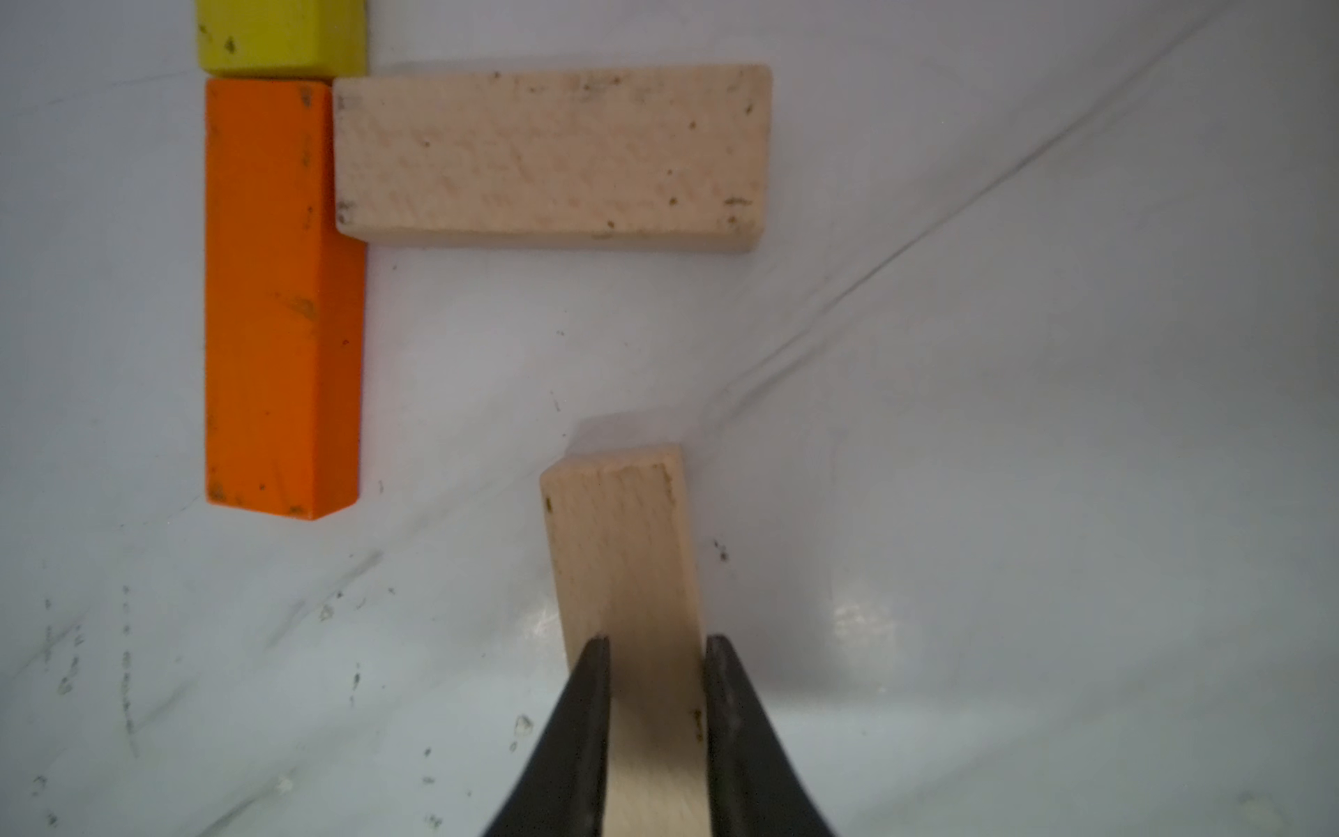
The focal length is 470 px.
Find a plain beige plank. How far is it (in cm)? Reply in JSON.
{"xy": [579, 158], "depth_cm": 9.1}
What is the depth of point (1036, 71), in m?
0.09
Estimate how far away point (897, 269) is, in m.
0.10
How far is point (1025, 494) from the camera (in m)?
0.10
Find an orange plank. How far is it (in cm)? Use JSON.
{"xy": [286, 271], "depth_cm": 10.1}
